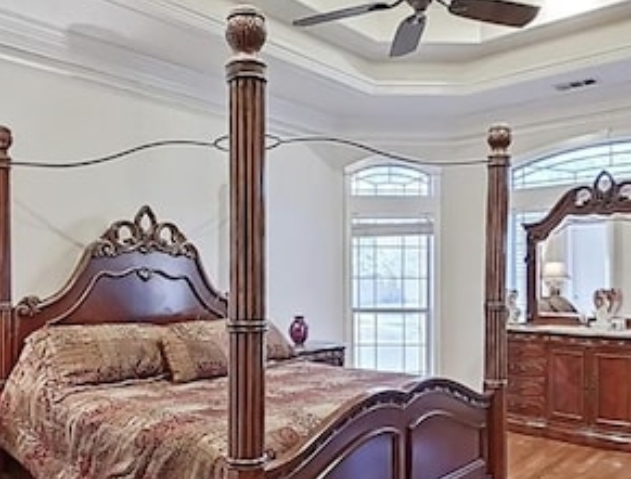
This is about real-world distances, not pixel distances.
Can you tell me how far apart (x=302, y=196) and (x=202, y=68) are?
5.32ft

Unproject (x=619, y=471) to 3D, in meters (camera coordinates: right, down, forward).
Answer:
(2.12, 1.63, 4.77)

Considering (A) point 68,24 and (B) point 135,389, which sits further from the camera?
(A) point 68,24

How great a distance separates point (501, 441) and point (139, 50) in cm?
356

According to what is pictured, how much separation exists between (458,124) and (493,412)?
12.0 feet

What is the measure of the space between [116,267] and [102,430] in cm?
177

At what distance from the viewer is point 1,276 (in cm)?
407

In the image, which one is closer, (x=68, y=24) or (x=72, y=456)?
(x=72, y=456)

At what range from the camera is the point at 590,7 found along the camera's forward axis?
4.98 meters

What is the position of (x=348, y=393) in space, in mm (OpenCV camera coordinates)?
(167, 800, 3533)

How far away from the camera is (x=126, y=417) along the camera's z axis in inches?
122

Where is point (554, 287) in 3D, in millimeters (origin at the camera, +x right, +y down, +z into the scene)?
(2121, 441, 6204)

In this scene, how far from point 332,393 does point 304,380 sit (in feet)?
1.65

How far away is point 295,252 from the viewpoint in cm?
644

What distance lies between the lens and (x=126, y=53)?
197 inches

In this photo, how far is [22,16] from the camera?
4339 mm

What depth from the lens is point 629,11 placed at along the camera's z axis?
197 inches

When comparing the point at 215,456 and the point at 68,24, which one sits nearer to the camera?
the point at 215,456

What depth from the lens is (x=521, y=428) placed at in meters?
5.88

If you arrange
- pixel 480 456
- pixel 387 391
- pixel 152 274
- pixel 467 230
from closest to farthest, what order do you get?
pixel 387 391 → pixel 480 456 → pixel 152 274 → pixel 467 230

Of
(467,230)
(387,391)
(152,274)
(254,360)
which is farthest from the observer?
(467,230)

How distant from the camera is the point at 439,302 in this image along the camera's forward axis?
23.0ft

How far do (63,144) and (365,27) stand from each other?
239 centimetres
